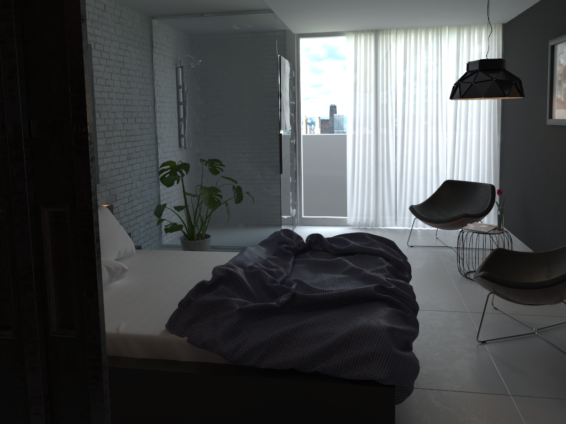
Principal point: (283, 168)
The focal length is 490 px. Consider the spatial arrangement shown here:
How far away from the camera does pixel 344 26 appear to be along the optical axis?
5701 millimetres

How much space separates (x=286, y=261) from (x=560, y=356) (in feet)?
5.66

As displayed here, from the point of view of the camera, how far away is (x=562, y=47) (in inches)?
157

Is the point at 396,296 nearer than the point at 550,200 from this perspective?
Yes

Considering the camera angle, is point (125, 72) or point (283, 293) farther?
point (125, 72)

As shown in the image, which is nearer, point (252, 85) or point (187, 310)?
point (187, 310)

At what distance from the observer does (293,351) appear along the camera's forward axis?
2.14m

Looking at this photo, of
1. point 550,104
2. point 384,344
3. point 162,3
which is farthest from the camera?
point 162,3

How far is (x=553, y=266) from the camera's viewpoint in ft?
11.0

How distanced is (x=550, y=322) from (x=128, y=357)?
9.17ft

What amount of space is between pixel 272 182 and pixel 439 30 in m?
2.78

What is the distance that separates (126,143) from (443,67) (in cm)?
380

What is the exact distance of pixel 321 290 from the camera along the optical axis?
8.43 ft

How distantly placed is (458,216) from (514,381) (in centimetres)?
234

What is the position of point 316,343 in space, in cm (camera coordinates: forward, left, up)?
(214, -15, -77)

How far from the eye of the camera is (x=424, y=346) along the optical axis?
3.06m

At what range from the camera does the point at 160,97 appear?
17.7 ft

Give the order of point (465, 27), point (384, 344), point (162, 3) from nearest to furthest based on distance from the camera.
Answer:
point (384, 344) < point (162, 3) < point (465, 27)

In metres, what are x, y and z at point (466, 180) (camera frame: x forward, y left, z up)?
(6.04, -2.27, -0.15)

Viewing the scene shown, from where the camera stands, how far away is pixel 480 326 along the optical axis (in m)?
3.07

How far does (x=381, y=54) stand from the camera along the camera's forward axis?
6024mm

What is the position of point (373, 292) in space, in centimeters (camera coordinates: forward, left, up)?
(241, -45, -61)

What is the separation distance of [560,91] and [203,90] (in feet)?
11.2
